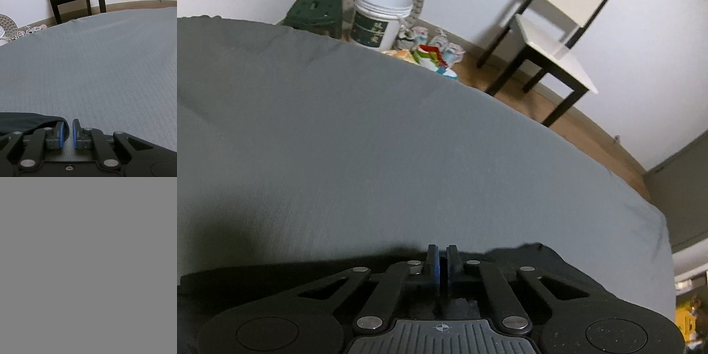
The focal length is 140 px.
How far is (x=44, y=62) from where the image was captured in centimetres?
22.6

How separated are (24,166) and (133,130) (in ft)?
0.394

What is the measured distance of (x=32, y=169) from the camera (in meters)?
0.049

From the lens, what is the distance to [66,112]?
0.165 meters

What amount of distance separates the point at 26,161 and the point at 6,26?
1442 mm

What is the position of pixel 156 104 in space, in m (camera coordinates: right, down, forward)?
(0.081, 0.019, 0.157)

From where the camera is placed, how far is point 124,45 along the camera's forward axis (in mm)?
229

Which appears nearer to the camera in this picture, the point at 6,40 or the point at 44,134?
the point at 44,134

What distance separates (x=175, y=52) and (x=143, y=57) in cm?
6.6

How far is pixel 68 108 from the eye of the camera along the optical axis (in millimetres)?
168

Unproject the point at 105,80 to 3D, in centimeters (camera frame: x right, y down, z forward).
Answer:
(2.2, -1.1, 18.8)

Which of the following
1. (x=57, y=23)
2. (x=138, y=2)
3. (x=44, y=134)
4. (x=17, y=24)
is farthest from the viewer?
(x=138, y=2)

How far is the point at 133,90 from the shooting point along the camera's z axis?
17.3cm

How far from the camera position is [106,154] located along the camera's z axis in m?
0.064

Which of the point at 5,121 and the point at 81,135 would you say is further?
the point at 5,121

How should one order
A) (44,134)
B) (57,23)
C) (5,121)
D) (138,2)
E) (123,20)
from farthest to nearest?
(138,2)
(57,23)
(123,20)
(5,121)
(44,134)

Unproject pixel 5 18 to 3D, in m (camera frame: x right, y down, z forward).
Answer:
(-0.769, -0.681, 1.074)

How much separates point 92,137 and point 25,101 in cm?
12.8

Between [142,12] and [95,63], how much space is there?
22.4 centimetres

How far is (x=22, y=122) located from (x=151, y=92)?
155 mm

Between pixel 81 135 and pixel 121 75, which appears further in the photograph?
pixel 121 75

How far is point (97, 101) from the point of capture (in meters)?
0.169

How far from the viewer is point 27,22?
1228 mm
